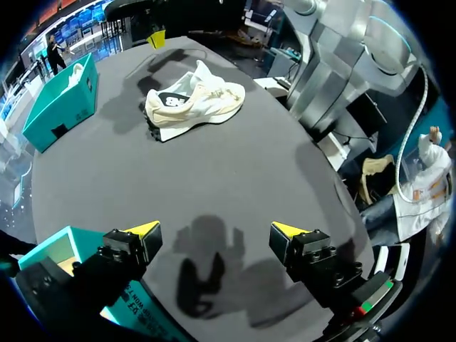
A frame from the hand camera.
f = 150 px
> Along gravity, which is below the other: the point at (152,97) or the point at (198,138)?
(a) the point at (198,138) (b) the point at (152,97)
a
